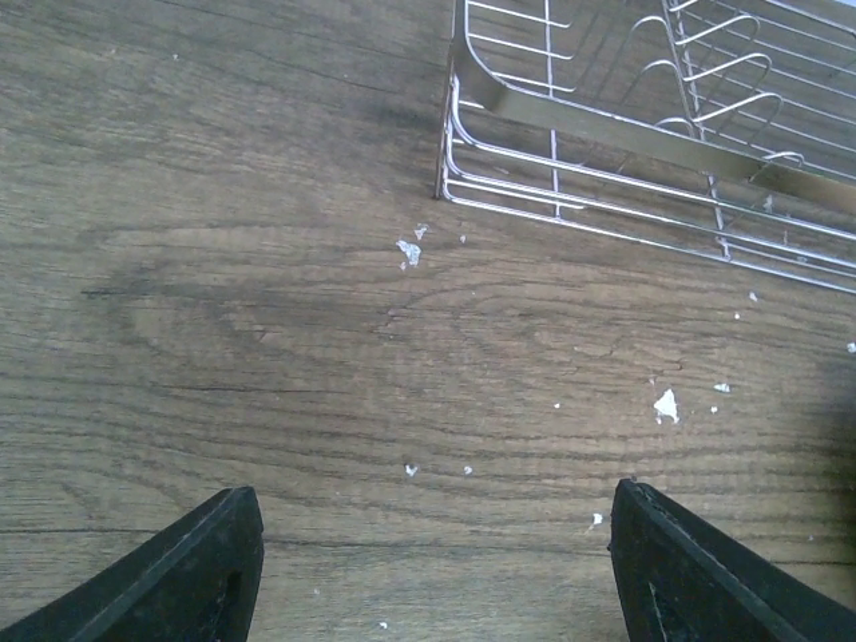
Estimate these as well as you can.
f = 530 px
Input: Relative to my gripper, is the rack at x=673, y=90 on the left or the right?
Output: right
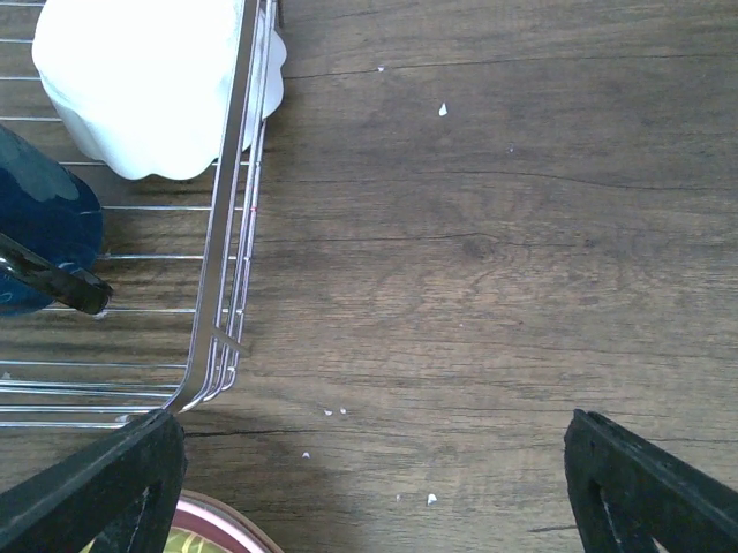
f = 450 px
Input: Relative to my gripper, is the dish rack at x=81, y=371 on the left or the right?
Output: left
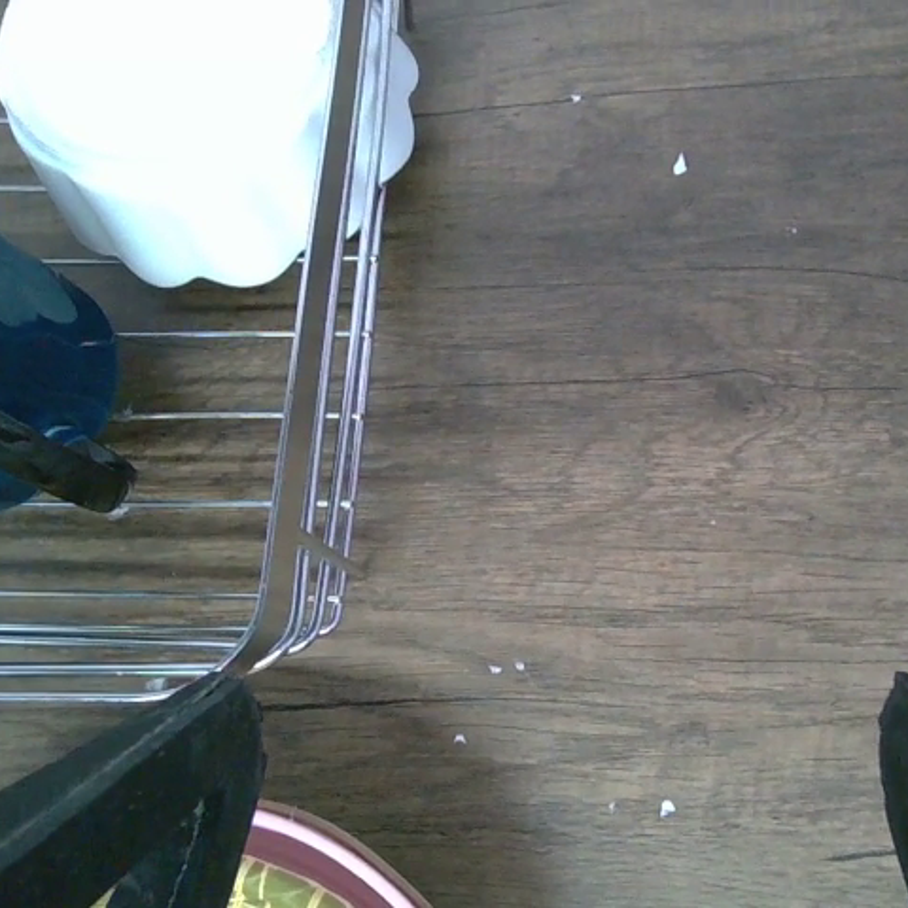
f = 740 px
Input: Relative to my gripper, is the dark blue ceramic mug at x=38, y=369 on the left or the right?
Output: left
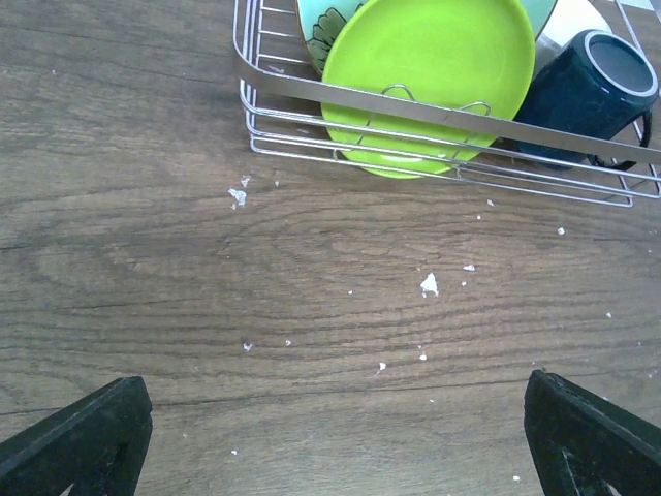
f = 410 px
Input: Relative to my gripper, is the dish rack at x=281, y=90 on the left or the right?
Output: left
